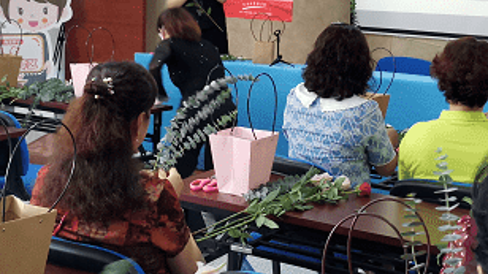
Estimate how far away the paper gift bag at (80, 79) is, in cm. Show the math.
Opposite edges: (79, 63), (79, 96)
True size: about 18.2 cm
Apparent size = 96 - 63 = 33 px
Focal length: about 780 px
Depth = focal length * true size / apparent size = 780 * 18.2 / 33 = 430.2 cm
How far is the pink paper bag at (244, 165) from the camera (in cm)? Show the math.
Opposite edges: (243, 127), (243, 196)
True size: about 22.1 cm
Apparent size = 196 - 127 = 69 px
Depth = focal length * true size / apparent size = 780 * 22.1 / 69 = 249.8 cm
